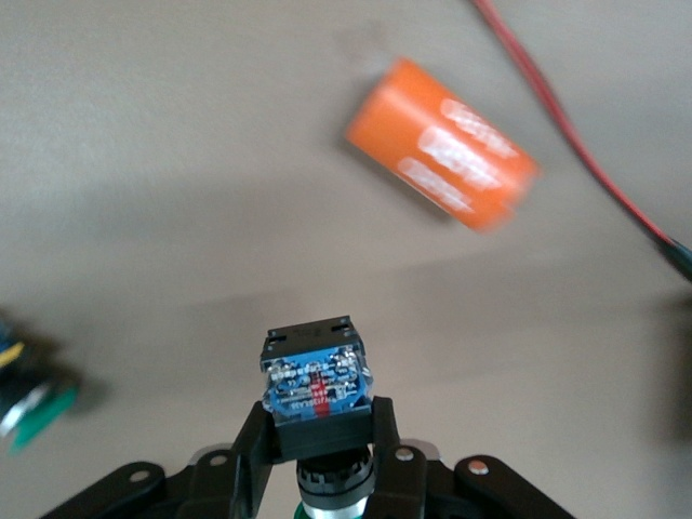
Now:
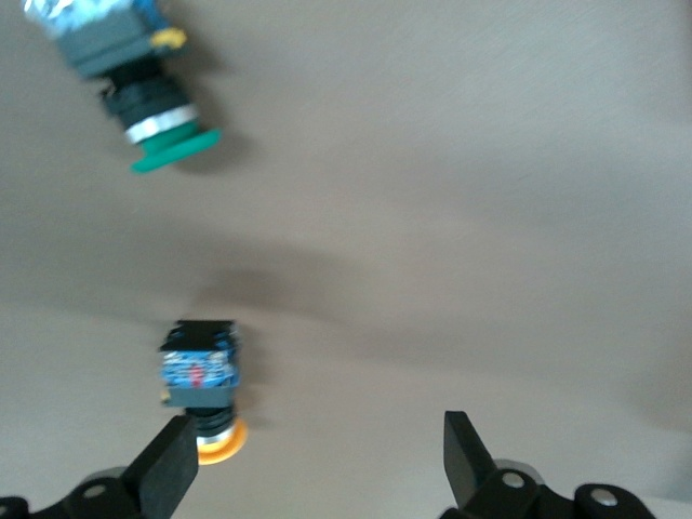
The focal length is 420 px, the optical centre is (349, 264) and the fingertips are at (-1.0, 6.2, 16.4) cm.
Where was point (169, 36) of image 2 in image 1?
[9, 353]
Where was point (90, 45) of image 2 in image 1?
out of view
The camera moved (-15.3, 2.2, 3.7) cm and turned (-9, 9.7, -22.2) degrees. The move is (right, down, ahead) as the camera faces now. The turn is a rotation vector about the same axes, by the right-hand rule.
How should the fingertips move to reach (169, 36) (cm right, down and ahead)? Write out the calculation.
Match in image 1: (9, 353)
Lens distortion: small
Corrected for the turn = (9, 353) rotated by (9, -9.7, 22.2) degrees = (-127, 123)
Shift in x = -127 - 169 = -296 px
Pixels from centre = -127 - 349 = -476 px
Depth = (focal length · move right - pixels from centre · move ahead) / shift = (420 · (-15.3) - (-476) · 3.7) / (-296) = (-6426 - (-1761.2)) / (-296) = -4664.8 / (-296) = 15.8 cm
Right of the camera ≈ -6.9 cm
Down from the camera ≈ -8.7 cm
Offset = (right, down, depth) - fingertips = (-6.9, -8.7, 15.8) - (-1.0, 6.2, 16.4) = (-5.9, -14.9, -0.6) cm
If I closed now, would that point be between the fingertips? no
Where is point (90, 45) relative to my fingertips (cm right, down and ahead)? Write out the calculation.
Match in image 1: out of view, so can't triangulate
Depth by eye ≈ 15.0 cm
Right of the camera ≈ -9.4 cm
Down from the camera ≈ -7.9 cm
Offset = (right, down, depth) - fingertips = (-9.4, -7.9, 15.0) - (-1.0, 6.2, 16.4) = (-8.4, -14.1, -1.4) cm
If I closed now, would that point be between the fingertips? no
